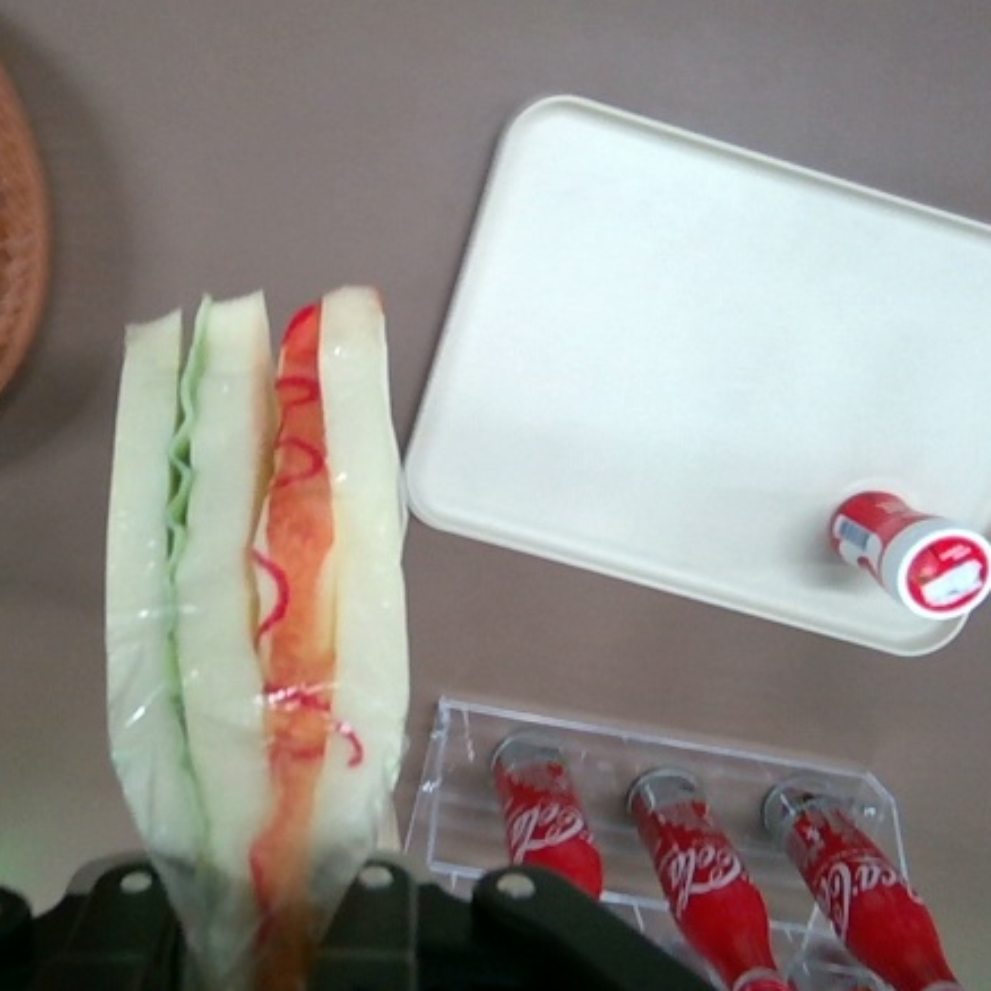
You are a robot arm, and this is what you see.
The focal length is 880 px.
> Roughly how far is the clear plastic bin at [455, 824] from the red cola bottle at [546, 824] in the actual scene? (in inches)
4.7 inches.
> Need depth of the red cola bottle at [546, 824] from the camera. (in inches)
20.3 inches.
